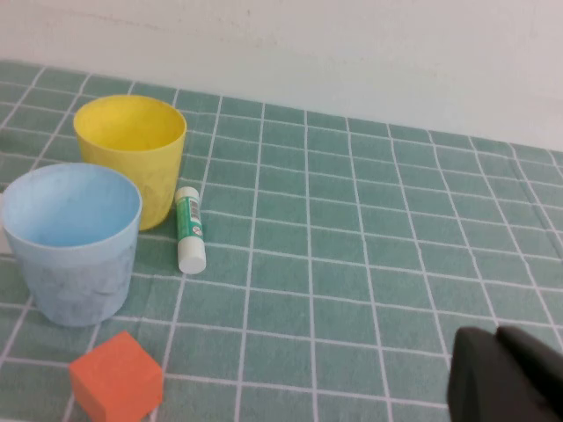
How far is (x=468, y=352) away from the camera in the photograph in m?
0.102

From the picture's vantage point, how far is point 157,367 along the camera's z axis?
30.0cm

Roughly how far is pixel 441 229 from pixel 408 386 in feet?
0.611

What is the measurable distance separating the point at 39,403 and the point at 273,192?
26.9 centimetres

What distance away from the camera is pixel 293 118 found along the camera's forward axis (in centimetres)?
61.4

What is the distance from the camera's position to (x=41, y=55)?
607mm

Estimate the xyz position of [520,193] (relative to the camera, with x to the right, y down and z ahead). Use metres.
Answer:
(0.263, -0.026, 0.575)

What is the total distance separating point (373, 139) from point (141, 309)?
0.348 meters

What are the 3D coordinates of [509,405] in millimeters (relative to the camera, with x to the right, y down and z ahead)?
(36, 28, 81)

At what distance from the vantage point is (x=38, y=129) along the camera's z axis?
0.516 m

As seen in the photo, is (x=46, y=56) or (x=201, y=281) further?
(x=46, y=56)

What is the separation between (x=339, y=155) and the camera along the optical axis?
57.2cm

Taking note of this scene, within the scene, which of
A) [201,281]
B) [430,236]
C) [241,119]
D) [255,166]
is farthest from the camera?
[241,119]

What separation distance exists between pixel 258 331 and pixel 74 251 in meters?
0.144

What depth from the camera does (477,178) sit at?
1.920 feet

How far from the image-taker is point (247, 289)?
405mm

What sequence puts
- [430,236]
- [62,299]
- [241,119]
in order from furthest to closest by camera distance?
[241,119] > [430,236] > [62,299]

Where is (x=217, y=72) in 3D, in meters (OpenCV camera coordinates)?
(-0.066, -0.168, 0.611)

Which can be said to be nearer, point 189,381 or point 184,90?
point 189,381

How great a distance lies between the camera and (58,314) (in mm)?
341

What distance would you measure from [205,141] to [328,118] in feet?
0.527

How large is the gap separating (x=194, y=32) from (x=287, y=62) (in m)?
0.106

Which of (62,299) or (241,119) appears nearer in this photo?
(62,299)
